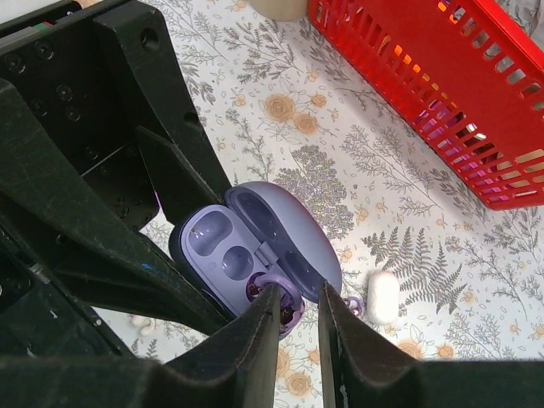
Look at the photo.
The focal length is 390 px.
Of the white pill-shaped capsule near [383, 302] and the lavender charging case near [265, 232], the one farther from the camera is the white pill-shaped capsule.
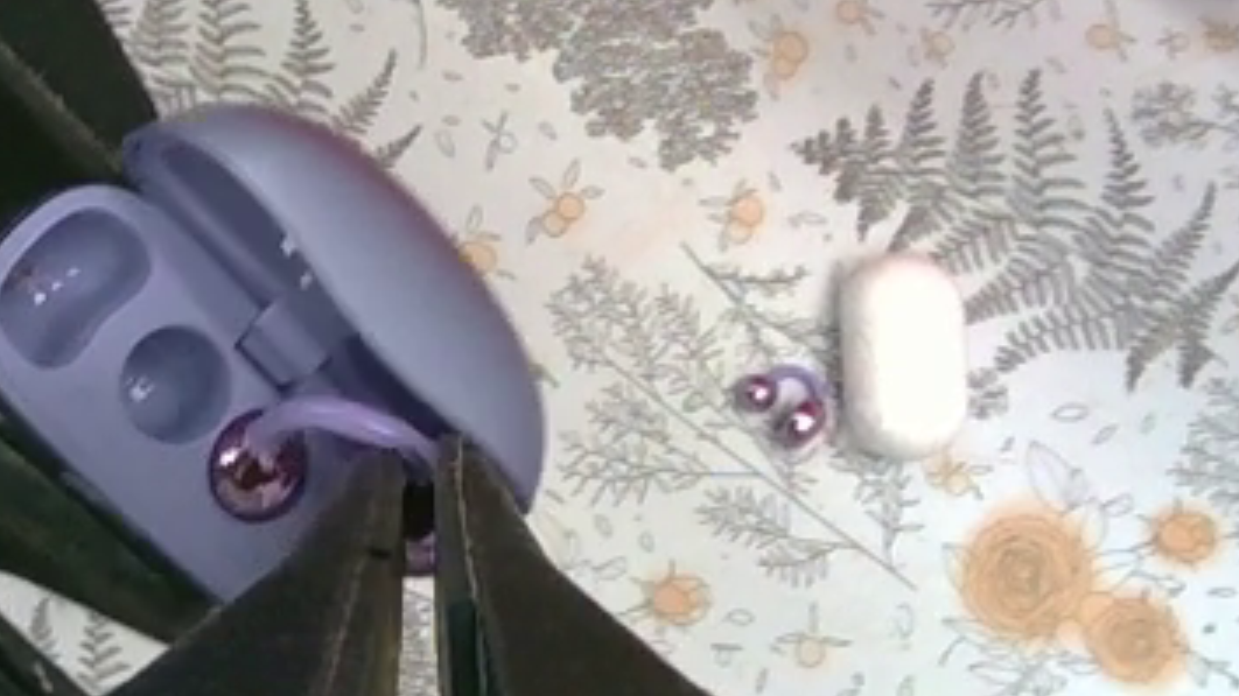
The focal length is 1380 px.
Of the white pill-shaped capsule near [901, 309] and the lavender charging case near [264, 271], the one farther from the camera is the white pill-shaped capsule.
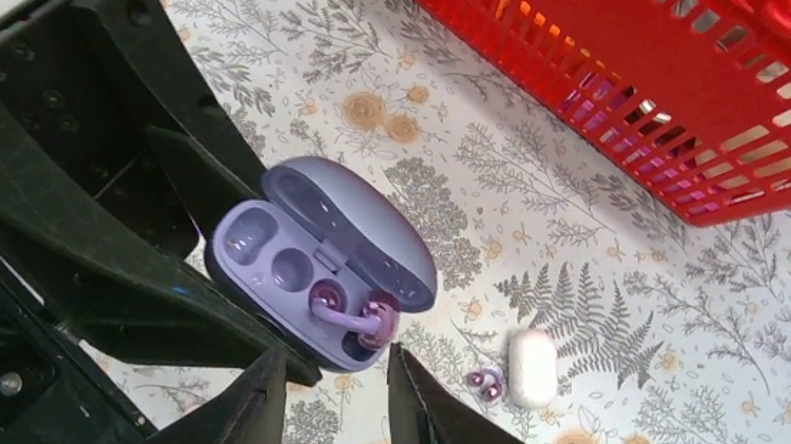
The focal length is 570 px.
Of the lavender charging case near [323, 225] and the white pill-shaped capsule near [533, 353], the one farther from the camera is the white pill-shaped capsule.
